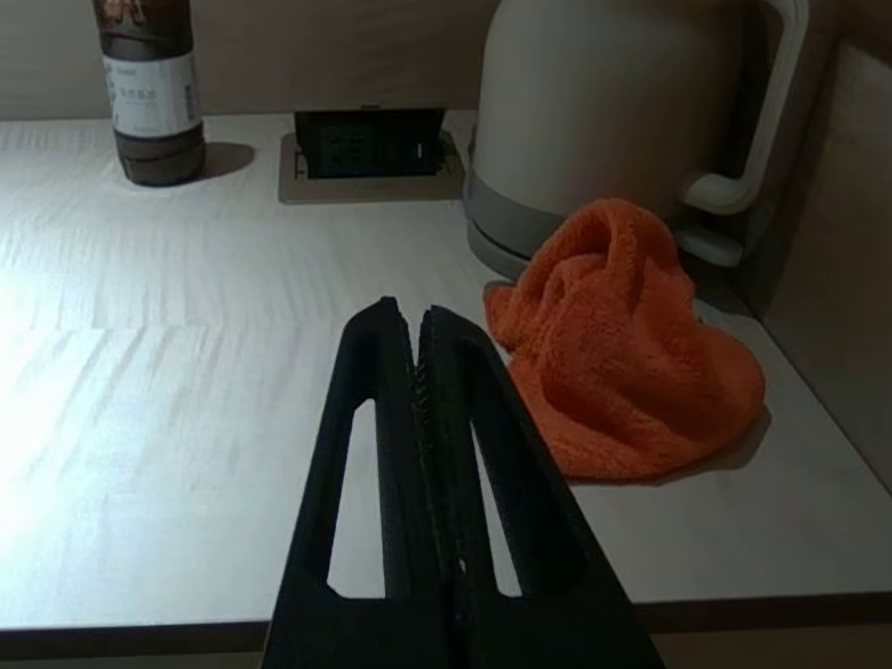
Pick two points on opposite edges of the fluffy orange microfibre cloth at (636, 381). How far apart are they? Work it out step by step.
True size ≈ 12.5 cm
Edge pixels: (544, 244), (691, 464)
Size in the image = √((691 − 544)² + (464 − 244)²) = 265 px
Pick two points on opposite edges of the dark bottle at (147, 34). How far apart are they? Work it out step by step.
True size ≈ 6.1 cm
Edge pixels: (100, 40), (191, 30)
Size in the image = √((191 − 100)² + (40 − 30)²) = 92 px
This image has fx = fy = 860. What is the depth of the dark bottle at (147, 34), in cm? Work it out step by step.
Depth = focal length × true size ÷ size in the image = 860 × 6.1 ÷ 92 = 57.0 cm
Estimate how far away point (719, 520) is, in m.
0.366
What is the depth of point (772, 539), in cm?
35.8
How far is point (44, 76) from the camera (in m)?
0.711
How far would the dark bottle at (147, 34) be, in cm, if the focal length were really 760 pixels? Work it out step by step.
Depth = focal length × true size ÷ size in the image = 760 × 6.1 ÷ 92 = 50.4 cm
